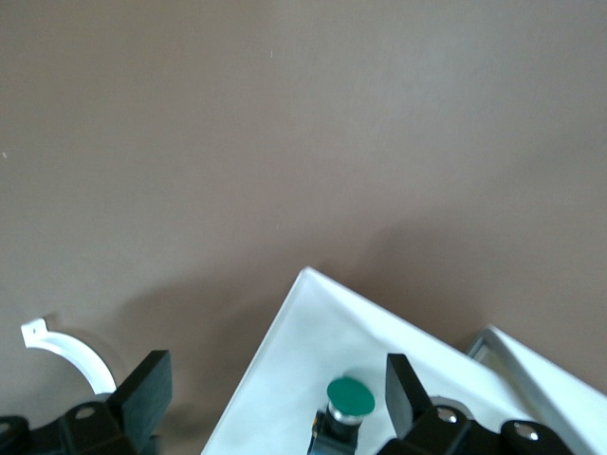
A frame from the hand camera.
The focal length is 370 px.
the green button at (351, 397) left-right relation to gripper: right
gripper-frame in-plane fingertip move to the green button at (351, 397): 2 in to the right, 3 in down
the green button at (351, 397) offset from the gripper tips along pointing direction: 4 in
